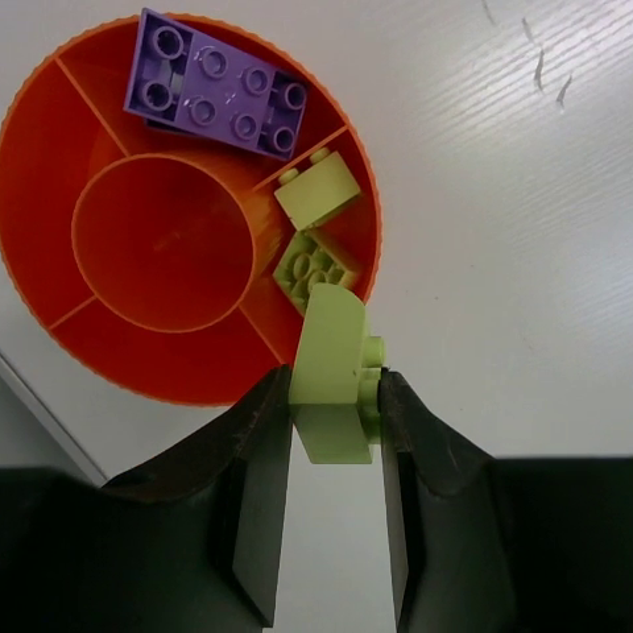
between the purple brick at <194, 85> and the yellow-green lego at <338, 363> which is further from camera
The more distant is the purple brick.

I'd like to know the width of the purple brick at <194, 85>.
3.1 centimetres or so.

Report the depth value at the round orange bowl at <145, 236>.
Roughly 21.6 centimetres from the viewpoint.

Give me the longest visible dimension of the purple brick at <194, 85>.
Looks like 6.0 centimetres.

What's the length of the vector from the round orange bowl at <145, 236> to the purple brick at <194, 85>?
~7.1 centimetres

